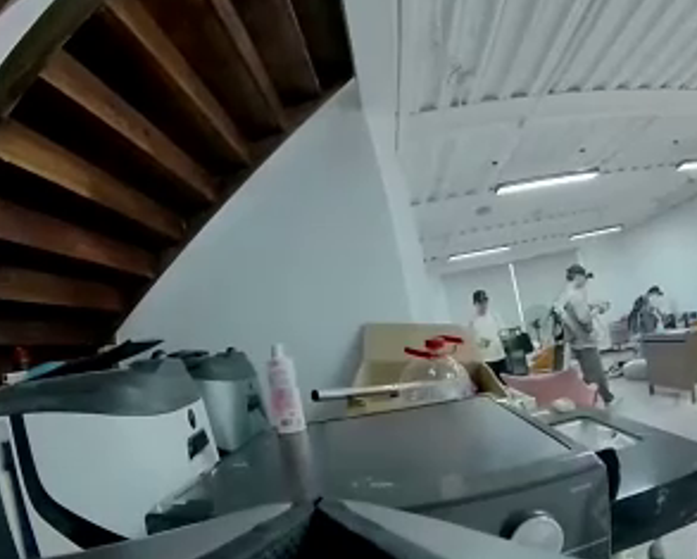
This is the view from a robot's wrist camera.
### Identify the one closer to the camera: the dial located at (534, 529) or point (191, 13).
the dial located at (534, 529)

